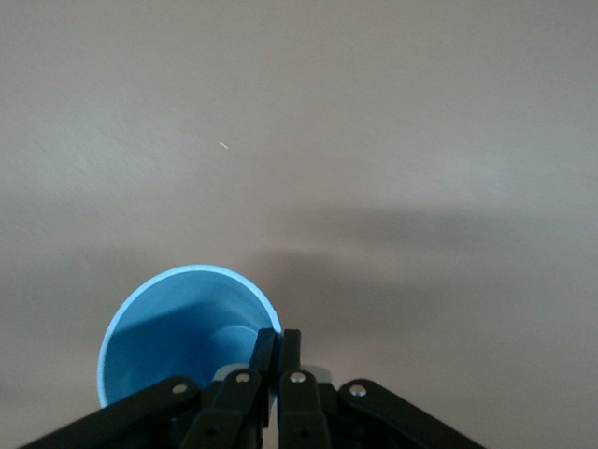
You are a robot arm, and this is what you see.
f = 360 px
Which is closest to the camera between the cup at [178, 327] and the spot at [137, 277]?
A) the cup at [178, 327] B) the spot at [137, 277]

A) the cup at [178, 327]

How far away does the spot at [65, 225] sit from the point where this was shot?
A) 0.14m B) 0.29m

B) 0.29m

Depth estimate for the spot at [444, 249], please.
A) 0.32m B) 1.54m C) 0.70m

A) 0.32m

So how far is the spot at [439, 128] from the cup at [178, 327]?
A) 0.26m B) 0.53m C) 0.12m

A) 0.26m

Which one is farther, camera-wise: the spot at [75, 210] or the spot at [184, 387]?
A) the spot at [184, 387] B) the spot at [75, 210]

B) the spot at [75, 210]

